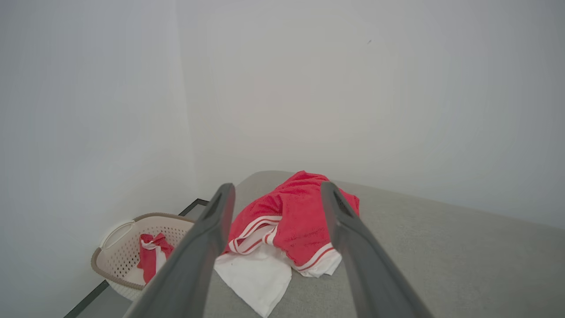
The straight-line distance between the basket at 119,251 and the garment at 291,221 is 62.0 cm.
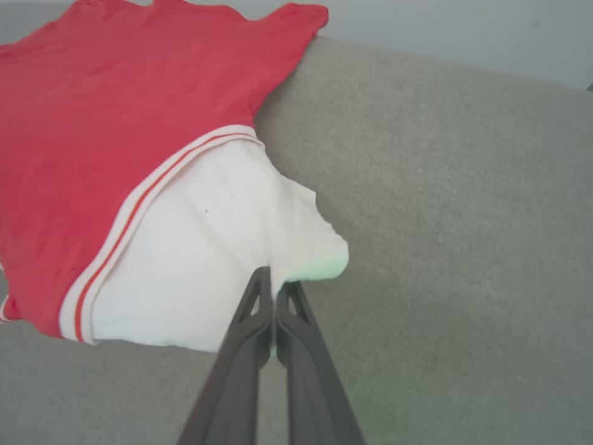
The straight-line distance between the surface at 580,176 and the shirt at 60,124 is 40.7 cm.
